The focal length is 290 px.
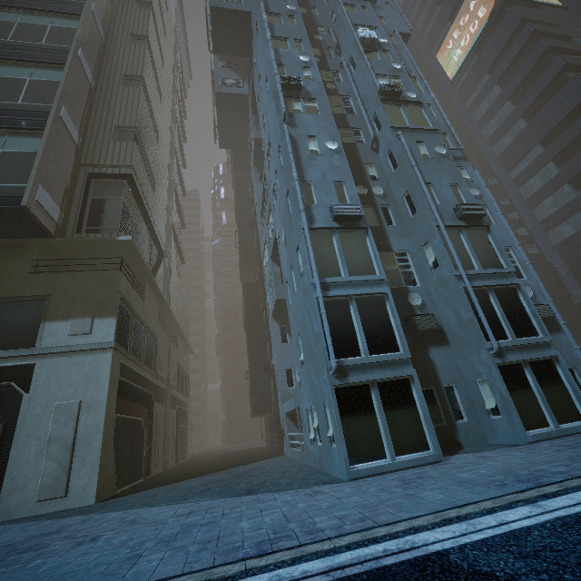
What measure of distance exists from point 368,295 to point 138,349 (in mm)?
14604

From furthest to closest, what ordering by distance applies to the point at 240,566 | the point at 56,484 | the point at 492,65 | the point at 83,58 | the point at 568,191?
the point at 492,65 → the point at 568,191 → the point at 83,58 → the point at 56,484 → the point at 240,566

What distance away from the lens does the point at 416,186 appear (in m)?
13.8

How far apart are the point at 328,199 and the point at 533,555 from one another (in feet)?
38.0

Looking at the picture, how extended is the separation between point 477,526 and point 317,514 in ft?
9.01

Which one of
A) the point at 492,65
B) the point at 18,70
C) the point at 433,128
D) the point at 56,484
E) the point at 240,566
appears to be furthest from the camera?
the point at 492,65

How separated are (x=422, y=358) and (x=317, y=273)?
5553mm

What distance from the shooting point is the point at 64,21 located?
1989cm

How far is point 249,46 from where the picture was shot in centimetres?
2378

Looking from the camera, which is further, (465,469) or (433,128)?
(433,128)

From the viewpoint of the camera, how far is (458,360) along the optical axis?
11.7 m

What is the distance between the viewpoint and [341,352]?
9688mm

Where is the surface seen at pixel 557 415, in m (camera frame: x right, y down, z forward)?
(9.15, 4.27, 9.94)

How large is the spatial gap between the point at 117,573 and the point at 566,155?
39295 mm

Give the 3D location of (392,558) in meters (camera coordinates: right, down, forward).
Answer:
(1.24, 3.26, 3.53)

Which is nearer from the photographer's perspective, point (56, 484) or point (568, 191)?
point (56, 484)

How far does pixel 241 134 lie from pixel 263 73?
13772 millimetres

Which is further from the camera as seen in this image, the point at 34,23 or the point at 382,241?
the point at 34,23

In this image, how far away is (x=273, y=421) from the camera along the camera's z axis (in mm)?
25562

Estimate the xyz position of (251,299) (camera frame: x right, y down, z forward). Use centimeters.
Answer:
(-370, 83, 2783)

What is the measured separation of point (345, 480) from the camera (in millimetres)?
8070

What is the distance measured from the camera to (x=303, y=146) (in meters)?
13.7

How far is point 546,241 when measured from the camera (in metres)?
27.7
